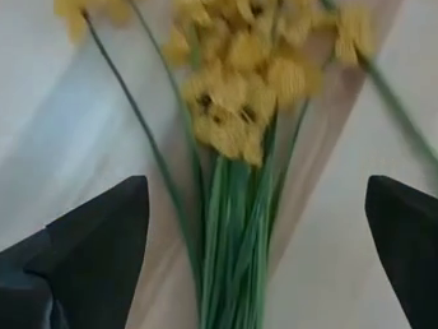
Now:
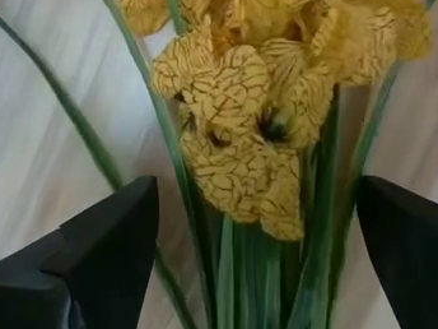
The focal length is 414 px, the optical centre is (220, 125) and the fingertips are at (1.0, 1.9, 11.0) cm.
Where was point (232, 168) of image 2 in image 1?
[231, 132]
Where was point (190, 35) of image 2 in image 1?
[207, 68]
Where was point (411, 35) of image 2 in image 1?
[312, 82]
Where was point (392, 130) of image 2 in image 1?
[302, 141]
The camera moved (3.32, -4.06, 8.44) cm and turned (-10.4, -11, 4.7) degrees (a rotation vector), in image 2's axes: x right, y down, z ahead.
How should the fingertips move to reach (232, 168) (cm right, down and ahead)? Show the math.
Match in image 1: (231, 132)
Lens distortion: small
With the camera's turn undone = (231, 132) rotated by (10.4, 11, -4.7) degrees = (310, 51)
Parallax in y = 51 - 168 = -117 px
Pixels from centre = 51 - 125 = -74 px
Depth = (focal length × move down - pixels from centre × move ahead) / parallax = (414 × (-4.06) - (-74) × 8.44) / (-117) = (-1680.84 - (-624.56)) / (-117) = -1056.28 / (-117) = 9.0 cm
Right of the camera = (x - centre x) × depth / focal length = (232 - 220) × 9.0 / 414 = 0.3 cm
Down from the camera = (y - centre y) × depth / focal length = (168 - 125) × 9.0 / 414 = 0.9 cm
From the fingertips = (right, down, depth) - fingertips = (0.3, 0.9, 9.0) - (1.0, 1.9, 11.0) = (-0.7, -1.0, -2.0) cm
Between the fingers? maybe
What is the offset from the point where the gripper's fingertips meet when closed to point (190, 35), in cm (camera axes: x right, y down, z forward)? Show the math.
Match in image 1: (207, 68)
Lens distortion: small
With the camera's turn undone = (207, 68) rotated by (10.4, 11, -4.7) degrees = (280, -15)
Parallax in x = 280 - 190 = 90 px
Pixels from centre = 280 - 220 = 60 px
Depth = (focal length × move right - pixels from centre × move ahead) / parallax = (414 × 3.32 - 60 × 8.44) / 90 = (1374.48 - 506.4) / 90 = 868.08 / 90 = 9.6 cm
Right of the camera = (x - centre x) × depth / focal length = (190 - 220) × 9.6 / 414 = -0.7 cm
Down from the camera = (y - centre y) × depth / focal length = (35 - 125) × 9.6 / 414 = -2.1 cm
From the fingertips = (right, down, depth) - fingertips = (-0.7, -2.1, 9.6) - (1.0, 1.9, 11.0) = (-1.7, -4.0, -1.4) cm
Between the fingers? no
